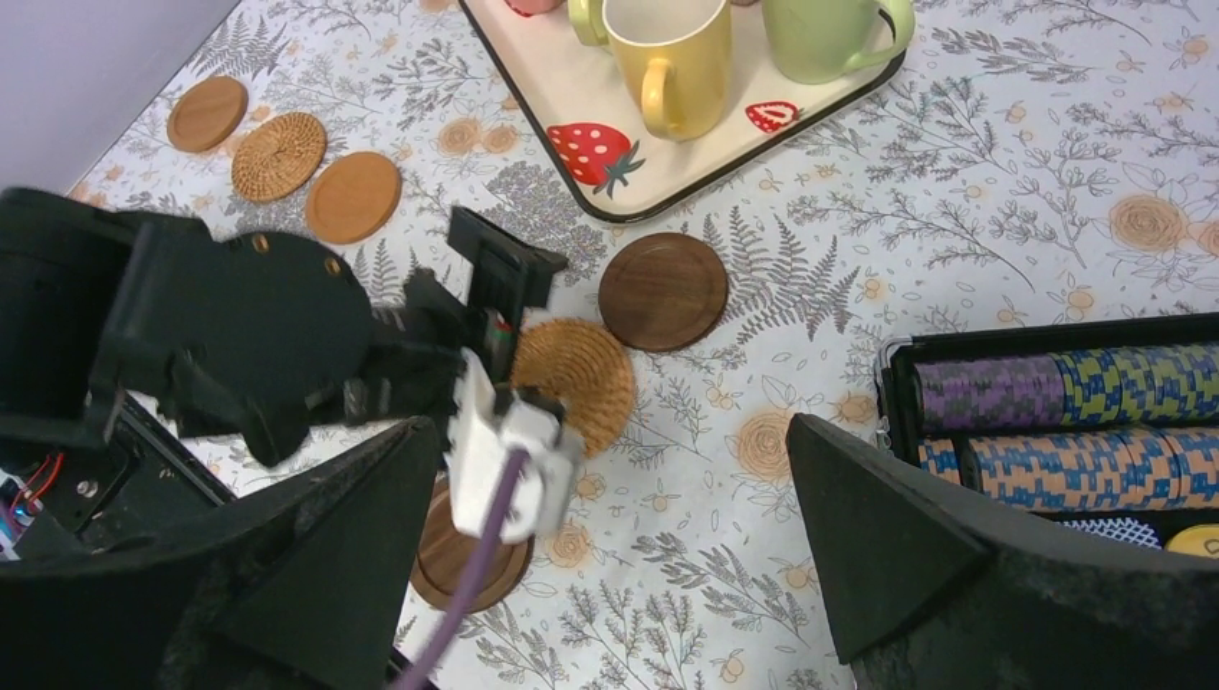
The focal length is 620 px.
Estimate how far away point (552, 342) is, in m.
0.439
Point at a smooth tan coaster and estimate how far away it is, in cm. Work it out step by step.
Position in the image: (209, 108)
Opposite edges: (174, 146), (238, 82)
Apparent span = √((238 - 174)² + (146 - 82)²) = 91 px
Actual span ≈ 9.0 cm
Distance from the camera = focal length × actual span / apparent span = 620 × 9.0 / 91 = 61.3 cm
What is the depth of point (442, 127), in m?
0.542
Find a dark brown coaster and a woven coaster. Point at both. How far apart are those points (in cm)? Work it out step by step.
Dark brown coaster: pixel (661, 295), depth ≈ 42.9 cm
Woven coaster: pixel (281, 151), depth ≈ 57.5 cm
Gap across the image ≈ 37.4 cm
Depth gap = 57.5 - 42.9 = 14.6 cm
Straight-line distance = √(gap across the image² + depth gap²) = √(37.4² + 14.6²) = 40.1 cm
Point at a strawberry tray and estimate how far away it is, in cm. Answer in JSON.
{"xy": [641, 173], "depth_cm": 47.0}
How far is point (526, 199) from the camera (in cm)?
49.3
